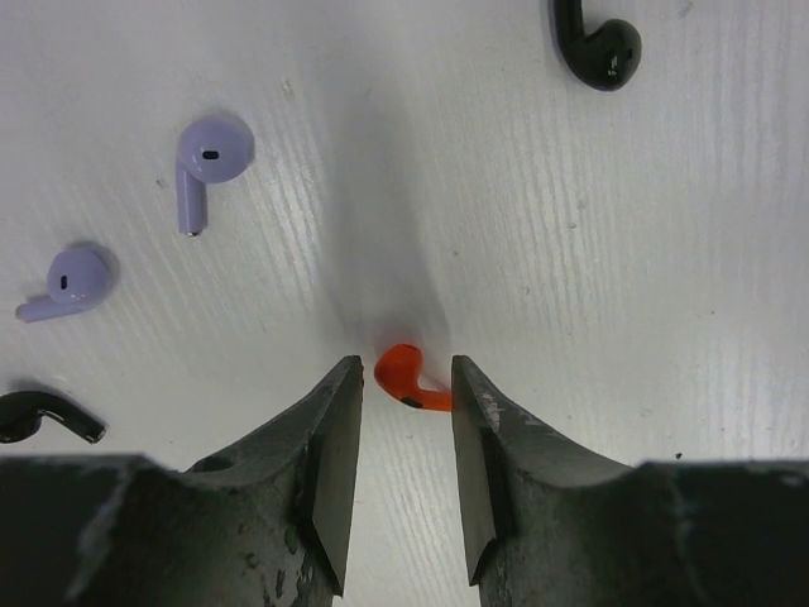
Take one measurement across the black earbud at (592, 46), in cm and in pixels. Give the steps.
Actual size ≈ 2.1 cm
Endpoints: (556, 29), (636, 67)
Size in pixels = sqrt((636 - 556)^2 + (67 - 29)^2) = 89 px
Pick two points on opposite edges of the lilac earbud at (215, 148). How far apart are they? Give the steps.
Actual size ≈ 2.6 cm
Endpoints: (178, 200), (237, 119)
Size in pixels = sqrt((237 - 178)^2 + (200 - 119)^2) = 100 px
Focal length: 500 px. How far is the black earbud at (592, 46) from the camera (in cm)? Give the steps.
Distance = focal length * actual size / size in pixels = 500 * 2.1 / 89 = 11.8 cm
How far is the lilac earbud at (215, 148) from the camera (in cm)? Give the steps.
Distance = focal length * actual size / size in pixels = 500 * 2.6 / 100 = 13.0 cm
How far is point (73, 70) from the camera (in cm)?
12.0
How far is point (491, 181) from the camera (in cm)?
13.5
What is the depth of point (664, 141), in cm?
13.2
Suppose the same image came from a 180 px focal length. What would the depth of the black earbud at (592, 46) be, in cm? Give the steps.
Distance = focal length * actual size / size in pixels = 180 * 2.1 / 89 = 4.2 cm
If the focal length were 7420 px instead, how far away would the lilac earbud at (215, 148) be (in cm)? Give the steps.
Distance = focal length * actual size / size in pixels = 7420 * 2.6 / 100 = 192.9 cm
